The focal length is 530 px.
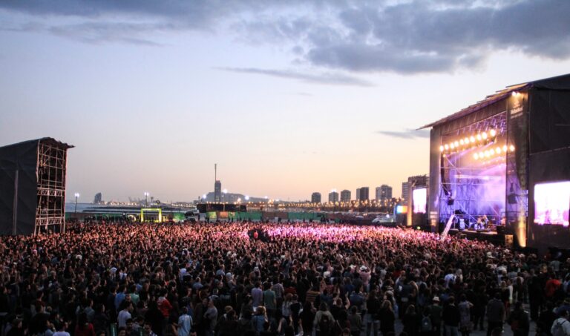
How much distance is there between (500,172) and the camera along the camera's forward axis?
40375 mm

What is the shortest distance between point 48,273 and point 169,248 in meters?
7.63

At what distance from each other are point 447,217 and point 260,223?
1570 cm

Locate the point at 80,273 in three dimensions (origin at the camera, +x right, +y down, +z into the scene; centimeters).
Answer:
(-548, 282, 1433)

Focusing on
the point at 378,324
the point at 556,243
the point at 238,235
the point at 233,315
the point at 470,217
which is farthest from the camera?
the point at 470,217

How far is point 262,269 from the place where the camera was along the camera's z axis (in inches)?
602

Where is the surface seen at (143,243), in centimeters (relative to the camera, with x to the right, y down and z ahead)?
(-646, 346, 2444)

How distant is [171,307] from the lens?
10234mm

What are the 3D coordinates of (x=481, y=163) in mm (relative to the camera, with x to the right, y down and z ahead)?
(14972, -340, 40781)

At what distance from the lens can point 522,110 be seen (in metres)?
30.0

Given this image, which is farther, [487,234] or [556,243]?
[487,234]

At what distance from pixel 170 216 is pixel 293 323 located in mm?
52714

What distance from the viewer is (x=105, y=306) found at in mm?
11188

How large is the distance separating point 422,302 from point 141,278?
6.76 m

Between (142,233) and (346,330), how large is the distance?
25.9m

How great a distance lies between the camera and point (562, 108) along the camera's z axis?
29.6 m

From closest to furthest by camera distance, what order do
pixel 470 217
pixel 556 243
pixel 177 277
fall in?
pixel 177 277, pixel 556 243, pixel 470 217

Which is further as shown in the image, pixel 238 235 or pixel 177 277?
pixel 238 235

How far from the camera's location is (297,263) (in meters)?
16.0

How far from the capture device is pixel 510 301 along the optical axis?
562 inches

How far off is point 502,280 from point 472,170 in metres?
27.8

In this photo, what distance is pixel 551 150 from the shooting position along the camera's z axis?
90.6ft

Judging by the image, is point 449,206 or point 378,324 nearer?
point 378,324
